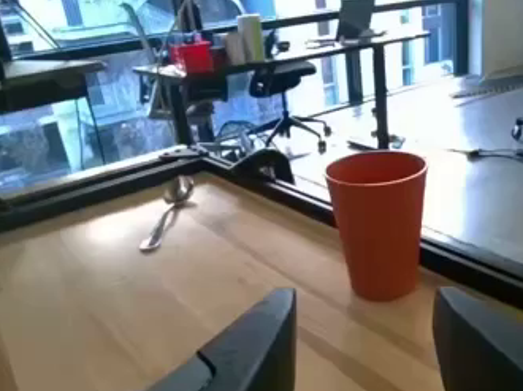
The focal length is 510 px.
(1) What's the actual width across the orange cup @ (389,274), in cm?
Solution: 6.2 centimetres.
